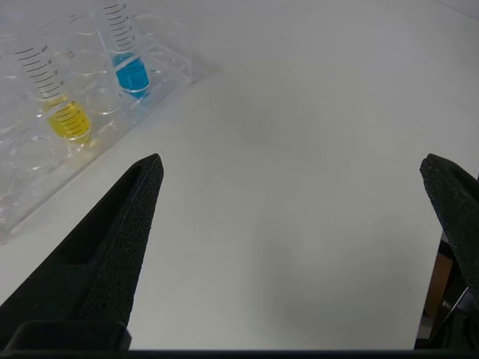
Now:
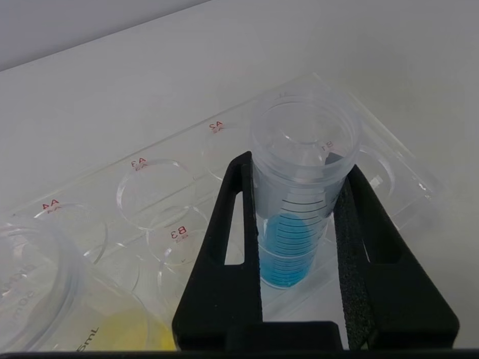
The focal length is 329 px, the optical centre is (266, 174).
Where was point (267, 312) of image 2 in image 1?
[152, 119]
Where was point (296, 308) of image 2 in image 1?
[168, 115]
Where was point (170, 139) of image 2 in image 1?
[65, 57]
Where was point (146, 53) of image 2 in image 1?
[25, 13]
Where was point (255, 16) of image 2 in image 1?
out of view
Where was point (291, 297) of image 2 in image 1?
[164, 111]
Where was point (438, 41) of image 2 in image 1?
out of view
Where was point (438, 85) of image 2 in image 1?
[226, 9]
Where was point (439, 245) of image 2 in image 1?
[237, 78]
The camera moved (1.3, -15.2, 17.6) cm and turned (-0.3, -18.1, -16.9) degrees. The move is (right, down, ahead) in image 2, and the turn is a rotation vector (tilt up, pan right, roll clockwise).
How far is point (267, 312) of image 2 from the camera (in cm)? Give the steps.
Same point in image 1: (152, 119)
Lens distortion: small
Without the rotation = (152, 119) rotated by (0.3, 18.1, 16.9) degrees = (279, 105)
Parallax in y = 105 - 312 = -207 px
Pixels from centre = 105 - 174 = -69 px
Depth = (focal length × move down - pixels from centre × move ahead) / parallax = (329 × (-15.2) - (-69) × 17.6) / (-207) = (-5000.8 - (-1214.4)) / (-207) = -3786.4 / (-207) = 18.3 cm
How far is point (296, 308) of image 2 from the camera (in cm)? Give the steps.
Same point in image 1: (168, 115)
Lens distortion: small
Without the rotation = (168, 115) rotated by (0.3, 18.1, 16.9) degrees = (294, 105)
Parallax in y = 105 - 308 = -203 px
Pixels from centre = 105 - 174 = -69 px
Depth = (focal length × move down - pixels from centre × move ahead) / parallax = (329 × (-15.2) - (-69) × 17.6) / (-203) = (-5000.8 - (-1214.4)) / (-203) = -3786.4 / (-203) = 18.7 cm
